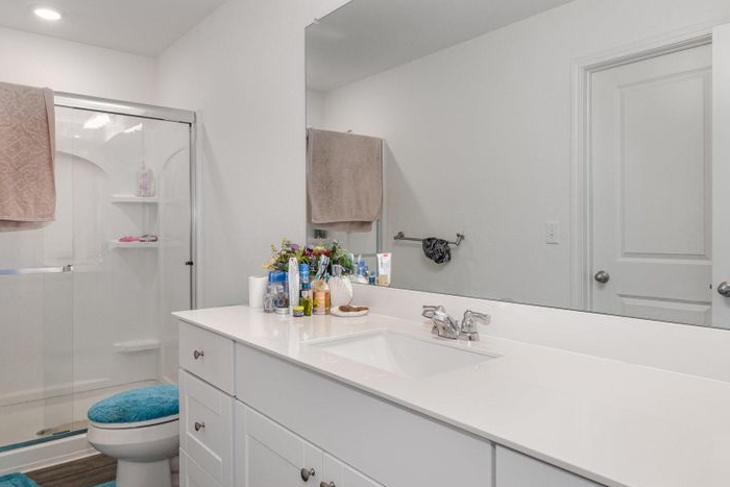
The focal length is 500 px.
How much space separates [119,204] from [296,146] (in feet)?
4.10

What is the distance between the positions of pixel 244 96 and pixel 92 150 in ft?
2.90

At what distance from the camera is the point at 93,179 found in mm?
2653

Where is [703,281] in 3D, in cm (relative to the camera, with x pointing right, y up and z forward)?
(71, -8, 106)

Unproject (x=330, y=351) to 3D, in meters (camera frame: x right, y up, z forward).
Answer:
(-0.10, -0.31, 1.42)

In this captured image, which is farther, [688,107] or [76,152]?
[76,152]

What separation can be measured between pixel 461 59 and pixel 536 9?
0.26 m

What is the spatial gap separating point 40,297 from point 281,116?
1619 mm

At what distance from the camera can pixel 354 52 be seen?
1881 mm

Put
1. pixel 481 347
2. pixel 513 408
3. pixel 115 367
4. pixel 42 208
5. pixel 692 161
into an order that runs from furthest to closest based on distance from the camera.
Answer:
pixel 115 367, pixel 42 208, pixel 481 347, pixel 692 161, pixel 513 408

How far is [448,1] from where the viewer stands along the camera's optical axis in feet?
5.13

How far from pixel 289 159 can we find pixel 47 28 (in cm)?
203

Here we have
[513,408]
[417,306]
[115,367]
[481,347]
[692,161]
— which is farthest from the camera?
[115,367]

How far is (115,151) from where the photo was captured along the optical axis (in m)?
2.71

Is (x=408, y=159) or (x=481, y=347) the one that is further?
(x=408, y=159)

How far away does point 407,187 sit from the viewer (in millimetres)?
1702

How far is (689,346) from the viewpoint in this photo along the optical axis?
1068 millimetres

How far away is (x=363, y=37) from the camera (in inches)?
72.4

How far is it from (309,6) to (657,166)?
1563 millimetres

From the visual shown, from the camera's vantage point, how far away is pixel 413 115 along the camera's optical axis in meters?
1.67

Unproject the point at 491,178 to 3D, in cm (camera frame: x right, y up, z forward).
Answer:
(37, 19, 145)

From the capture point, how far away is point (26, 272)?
2.54 m

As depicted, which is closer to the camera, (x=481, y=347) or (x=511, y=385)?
(x=511, y=385)
